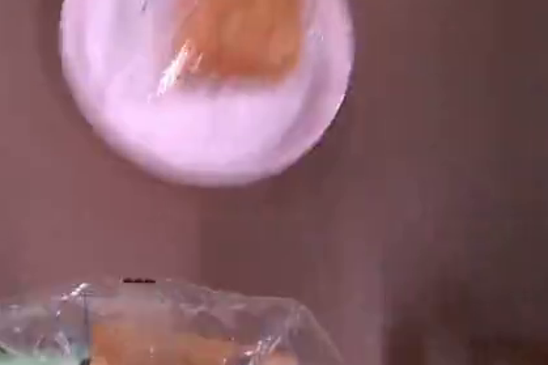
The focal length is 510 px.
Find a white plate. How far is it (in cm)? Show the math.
Location: (230, 139)
Endpoints: (60, 39), (352, 39)
Size in the image = 352 − 60 = 292 px
True size ≈ 19.0 cm
Distance = focal length × true size / size in the image = 510 × 19.0 / 292 = 33.2 cm
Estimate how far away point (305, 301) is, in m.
0.329
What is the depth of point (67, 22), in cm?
31.0
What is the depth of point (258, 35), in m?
0.313
